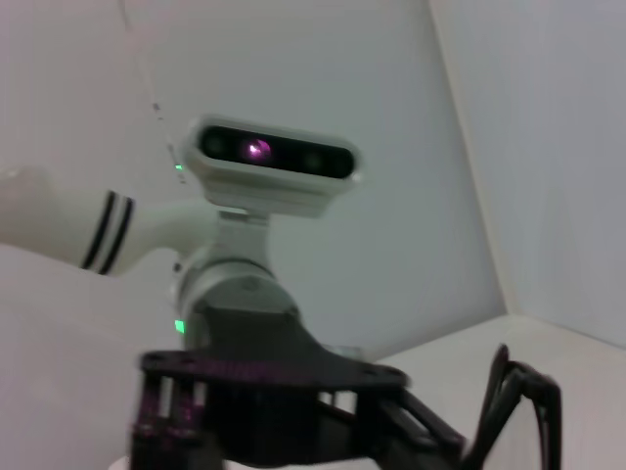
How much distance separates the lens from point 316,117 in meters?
0.762

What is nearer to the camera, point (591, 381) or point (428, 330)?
point (591, 381)

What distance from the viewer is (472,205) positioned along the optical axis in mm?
808

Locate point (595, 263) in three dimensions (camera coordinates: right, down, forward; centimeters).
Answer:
(28.7, 2.9, 62.3)

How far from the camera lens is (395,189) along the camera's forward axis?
0.794m

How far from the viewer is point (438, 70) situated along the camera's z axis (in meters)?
0.786

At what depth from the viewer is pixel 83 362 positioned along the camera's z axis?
0.754 metres

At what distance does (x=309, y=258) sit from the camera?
2.587ft

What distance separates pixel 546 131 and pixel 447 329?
295mm

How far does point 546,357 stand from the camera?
0.624m

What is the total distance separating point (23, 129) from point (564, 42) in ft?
1.964

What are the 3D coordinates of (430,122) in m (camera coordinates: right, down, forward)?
(0.148, -0.151, 0.791)

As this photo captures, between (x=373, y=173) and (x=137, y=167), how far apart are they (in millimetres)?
299

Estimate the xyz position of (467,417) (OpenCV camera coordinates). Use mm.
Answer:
(137, 168, 554)

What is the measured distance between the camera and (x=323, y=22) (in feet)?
2.464

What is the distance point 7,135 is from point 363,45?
445 millimetres

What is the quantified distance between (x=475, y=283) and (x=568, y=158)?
251mm

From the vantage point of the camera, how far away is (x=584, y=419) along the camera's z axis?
0.504 metres

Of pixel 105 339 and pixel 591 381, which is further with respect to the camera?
pixel 105 339

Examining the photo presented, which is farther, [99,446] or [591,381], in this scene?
[99,446]

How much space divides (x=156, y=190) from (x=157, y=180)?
0.013 m
